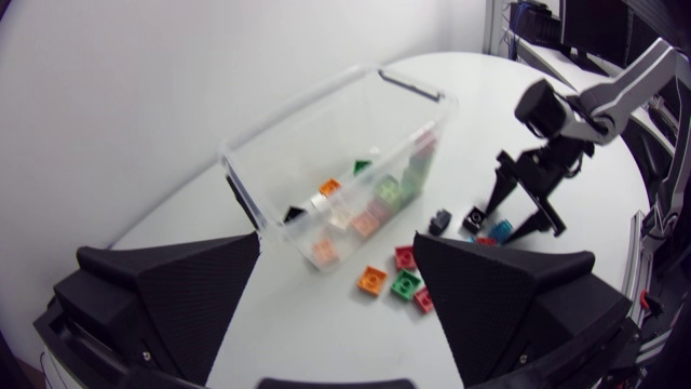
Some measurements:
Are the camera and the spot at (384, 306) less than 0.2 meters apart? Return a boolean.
False
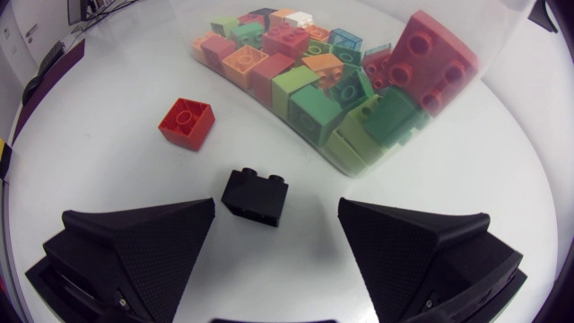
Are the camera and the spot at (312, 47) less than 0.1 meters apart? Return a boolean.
True
